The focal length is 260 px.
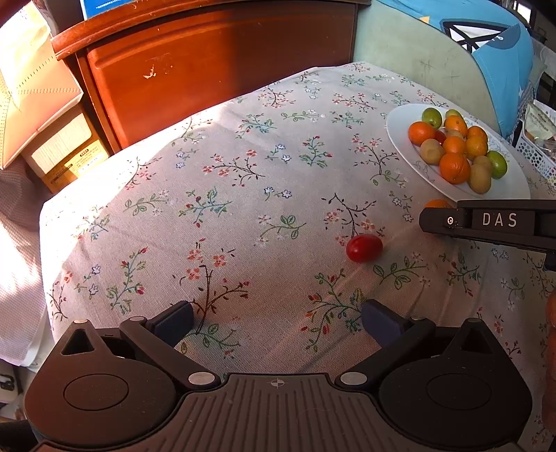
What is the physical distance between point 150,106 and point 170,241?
193mm

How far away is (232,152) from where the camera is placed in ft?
0.80

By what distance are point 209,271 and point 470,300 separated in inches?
7.60

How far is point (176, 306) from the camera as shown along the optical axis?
0.410ft

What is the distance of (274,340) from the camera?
0.14 metres

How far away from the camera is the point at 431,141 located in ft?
0.70

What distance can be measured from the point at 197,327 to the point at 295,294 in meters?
0.07

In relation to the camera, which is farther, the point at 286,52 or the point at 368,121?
the point at 286,52

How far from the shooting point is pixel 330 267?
0.567 ft

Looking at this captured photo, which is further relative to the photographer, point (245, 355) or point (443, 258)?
point (443, 258)

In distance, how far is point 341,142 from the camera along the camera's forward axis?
255 mm

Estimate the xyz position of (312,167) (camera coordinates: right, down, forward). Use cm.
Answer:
(3.1, -6.7, 23.1)

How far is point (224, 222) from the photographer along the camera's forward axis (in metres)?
0.20

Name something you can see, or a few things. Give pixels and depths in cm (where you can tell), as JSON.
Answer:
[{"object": "plate", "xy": [399, 132], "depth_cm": 24.6}, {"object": "red cherry tomato", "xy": [363, 248], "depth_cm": 16.3}, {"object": "gripped orange", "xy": [438, 203]}]

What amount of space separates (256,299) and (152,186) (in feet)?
0.49

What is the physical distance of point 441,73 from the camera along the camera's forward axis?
301 millimetres

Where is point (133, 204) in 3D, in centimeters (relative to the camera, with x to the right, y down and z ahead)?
(-13.1, -3.2, 20.7)

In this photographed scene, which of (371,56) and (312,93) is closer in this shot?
(312,93)
